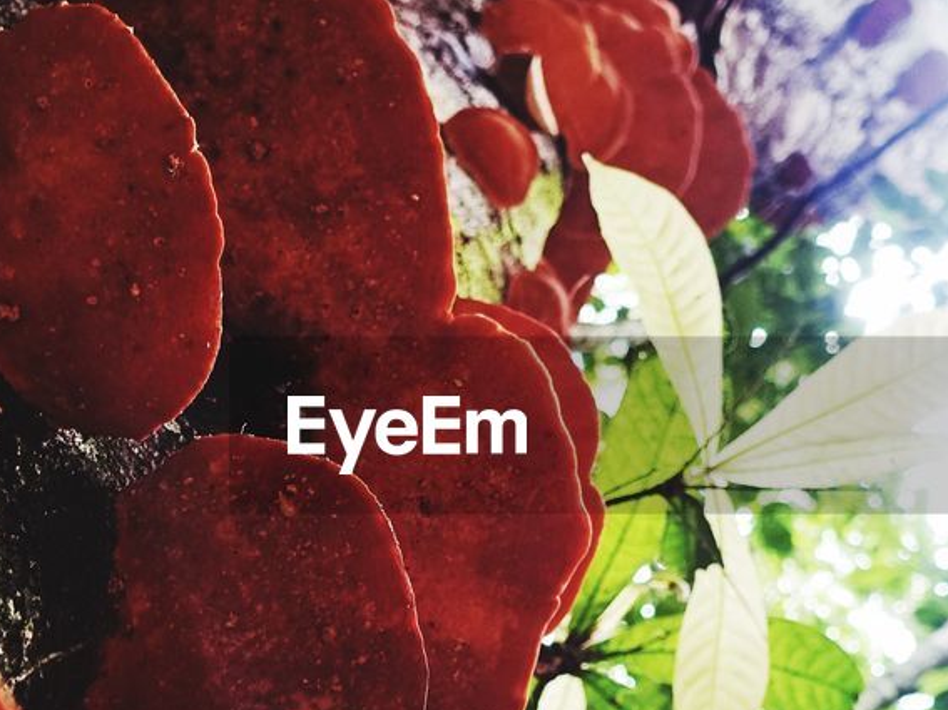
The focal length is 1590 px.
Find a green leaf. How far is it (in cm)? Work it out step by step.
Location: (666, 284)
Endpoints: (621, 169), (719, 431)
Span in pixels = √((719 − 621)² + (431 − 169)²) = 280 px
Real span ≈ 5.2 cm
Distance = focal length × real span / span in pixels = 1590 × 5.2 / 280 = 29.5 cm
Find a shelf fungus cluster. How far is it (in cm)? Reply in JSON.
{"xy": [611, 111], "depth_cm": 35.7}
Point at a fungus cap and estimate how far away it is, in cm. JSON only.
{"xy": [251, 705], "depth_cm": 17.8}
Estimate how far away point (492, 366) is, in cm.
21.1
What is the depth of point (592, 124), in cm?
35.7
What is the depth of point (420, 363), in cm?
21.0
